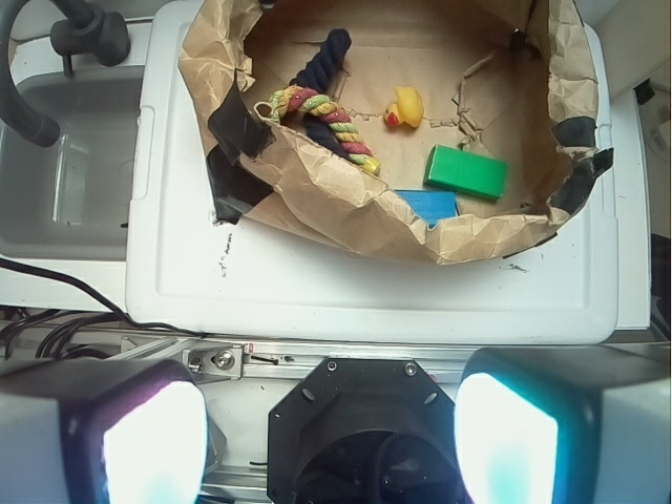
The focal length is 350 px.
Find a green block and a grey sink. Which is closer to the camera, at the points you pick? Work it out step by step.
Green block: at (467, 172), depth ≈ 27.2 cm
Grey sink: at (62, 179), depth ≈ 34.8 cm
Depths: 27.2 < 34.8
Closer: green block
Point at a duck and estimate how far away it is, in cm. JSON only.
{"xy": [403, 106], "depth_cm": 27.3}
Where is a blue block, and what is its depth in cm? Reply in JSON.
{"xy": [428, 202], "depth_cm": 27.5}
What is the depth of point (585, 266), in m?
0.283
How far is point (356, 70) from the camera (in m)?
0.295
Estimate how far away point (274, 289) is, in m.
0.285
